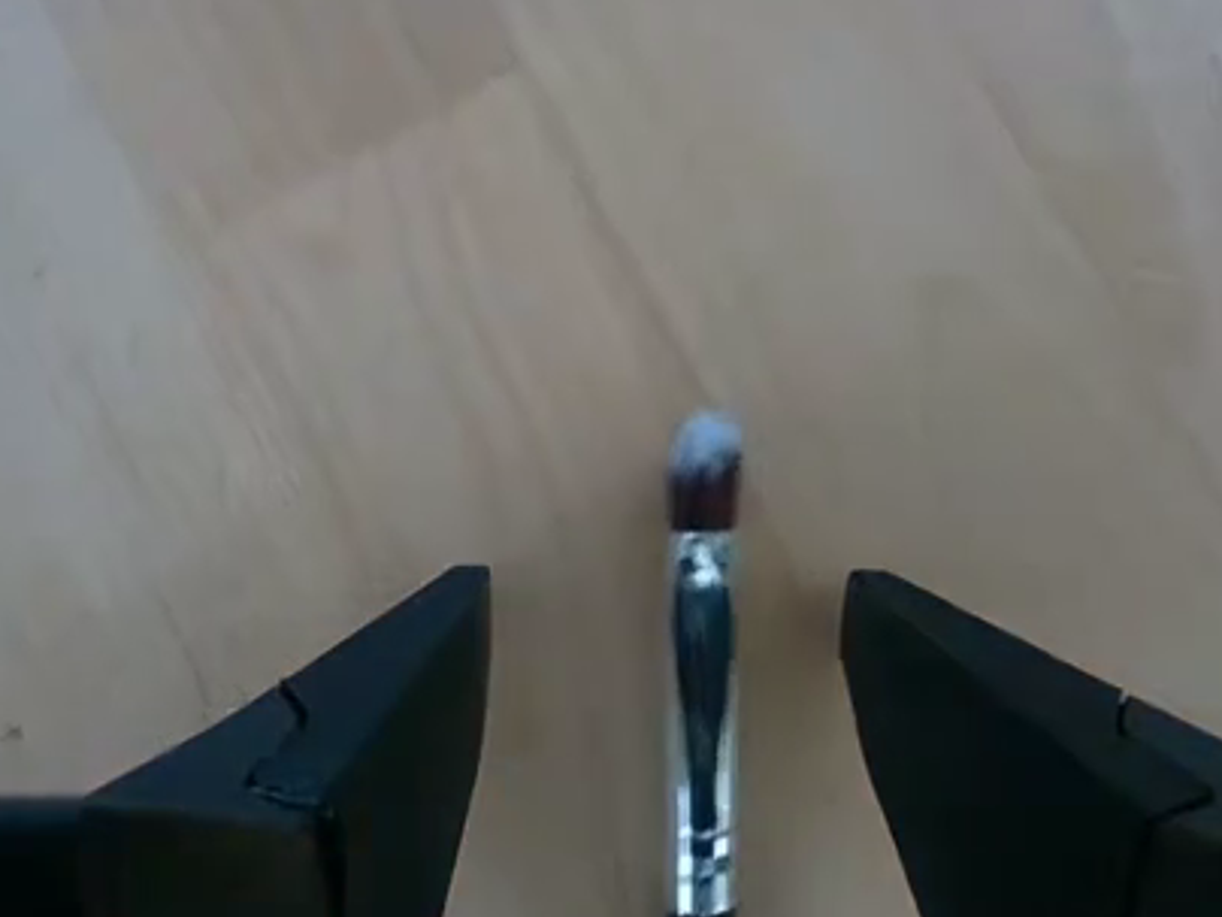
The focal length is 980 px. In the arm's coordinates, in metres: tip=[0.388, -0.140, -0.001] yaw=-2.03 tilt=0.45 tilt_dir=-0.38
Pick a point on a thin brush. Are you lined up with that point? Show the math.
Thin brush: pixel (703, 703)
Spot straight below the gripper: (664, 609)
Gap right in the picture: about 0.004 m
Gap up in the picture: about -0.010 m
Picture right, in the arm's axes = (cos(yaw), sin(yaw)) = (cos(-2.03), sin(-2.03)) = (-0.443, -0.896)
Picture up, in the arm's axes = (-sin(yaw), cos(yaw)) = (0.896, -0.443)
Move = gap right * picture right + gap up * picture up = 0.004 * (-0.443, -0.896) + (-0.010) * (0.896, -0.443) = (-0.011, 0.001) m
Goal = tip + move = (0.388, -0.140) + (-0.011, 0.001) = (0.377, -0.139) m
Distance to move = sqrt((-0.011)^2 + 0.001^2) = 0.011 m
Lined up (within 0.02 m)? 0.011 < 0.02, so yes
